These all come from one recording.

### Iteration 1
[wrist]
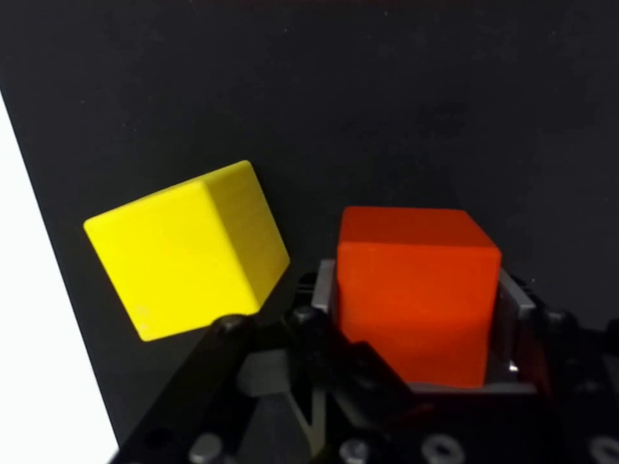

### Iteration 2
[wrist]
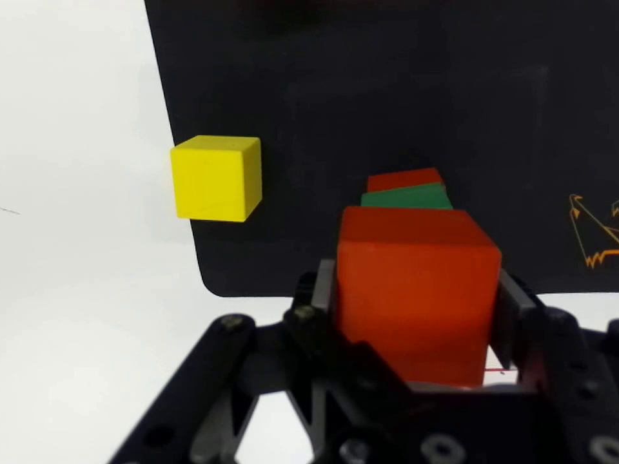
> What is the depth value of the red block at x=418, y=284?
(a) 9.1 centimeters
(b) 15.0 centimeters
(b)
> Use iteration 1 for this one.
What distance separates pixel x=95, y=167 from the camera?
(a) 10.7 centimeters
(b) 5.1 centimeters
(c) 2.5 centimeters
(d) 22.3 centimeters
(d)
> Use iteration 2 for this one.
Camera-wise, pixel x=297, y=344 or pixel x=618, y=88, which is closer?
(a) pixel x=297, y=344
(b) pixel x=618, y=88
(a)
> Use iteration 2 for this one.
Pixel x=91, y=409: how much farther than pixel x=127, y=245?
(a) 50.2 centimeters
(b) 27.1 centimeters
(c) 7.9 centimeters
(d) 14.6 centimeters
(c)
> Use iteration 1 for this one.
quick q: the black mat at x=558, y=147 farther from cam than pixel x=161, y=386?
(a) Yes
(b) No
(b)
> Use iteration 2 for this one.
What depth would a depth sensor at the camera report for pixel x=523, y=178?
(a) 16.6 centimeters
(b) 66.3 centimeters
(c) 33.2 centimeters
(c)
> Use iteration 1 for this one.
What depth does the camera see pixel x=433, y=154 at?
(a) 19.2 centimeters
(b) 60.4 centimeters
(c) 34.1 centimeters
(a)
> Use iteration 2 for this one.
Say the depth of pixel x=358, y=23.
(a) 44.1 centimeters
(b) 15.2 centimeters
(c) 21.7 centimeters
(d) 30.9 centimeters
(d)
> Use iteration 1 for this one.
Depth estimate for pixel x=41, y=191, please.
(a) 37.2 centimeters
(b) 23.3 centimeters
(b)
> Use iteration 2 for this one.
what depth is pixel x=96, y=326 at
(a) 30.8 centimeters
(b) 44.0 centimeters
(b)
